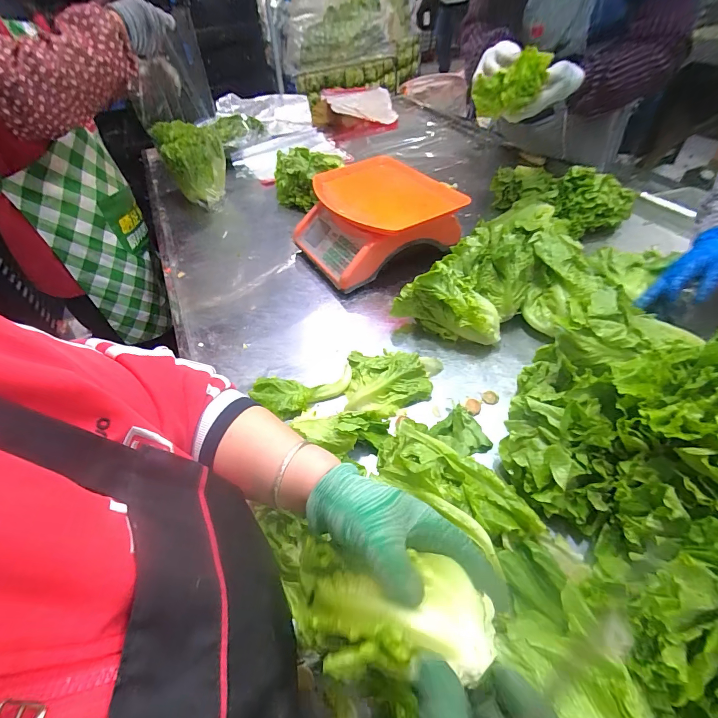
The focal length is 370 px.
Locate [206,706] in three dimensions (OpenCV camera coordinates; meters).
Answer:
(-0.070, 0.160, 0.158)

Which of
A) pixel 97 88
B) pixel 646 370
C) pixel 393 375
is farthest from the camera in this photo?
pixel 97 88

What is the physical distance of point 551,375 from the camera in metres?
0.49

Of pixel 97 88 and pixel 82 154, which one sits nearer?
pixel 97 88

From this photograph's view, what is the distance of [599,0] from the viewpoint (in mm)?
773

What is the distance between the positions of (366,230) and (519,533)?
545mm

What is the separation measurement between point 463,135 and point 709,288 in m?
1.00

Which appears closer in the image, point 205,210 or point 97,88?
point 97,88

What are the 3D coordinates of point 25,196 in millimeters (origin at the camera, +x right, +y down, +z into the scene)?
(-716, -346, 774)

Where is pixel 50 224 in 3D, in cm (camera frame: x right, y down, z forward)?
(-68.9, -29.7, 80.5)

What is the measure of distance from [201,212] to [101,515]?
3.464 feet

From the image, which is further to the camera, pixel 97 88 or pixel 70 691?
pixel 97 88

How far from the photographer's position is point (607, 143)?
1.00m

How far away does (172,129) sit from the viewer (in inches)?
38.09

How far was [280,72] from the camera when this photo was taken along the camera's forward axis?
1.84 metres

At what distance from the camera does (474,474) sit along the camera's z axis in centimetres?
43.9

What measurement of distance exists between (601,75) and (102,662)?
43.74 inches

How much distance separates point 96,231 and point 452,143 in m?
1.12

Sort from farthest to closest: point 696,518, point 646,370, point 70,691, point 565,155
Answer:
point 565,155 > point 646,370 > point 696,518 > point 70,691

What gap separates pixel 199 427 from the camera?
1.001ft

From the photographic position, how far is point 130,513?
0.18 m

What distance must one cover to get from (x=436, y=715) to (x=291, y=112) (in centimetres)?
161.2

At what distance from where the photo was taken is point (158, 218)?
3.351ft
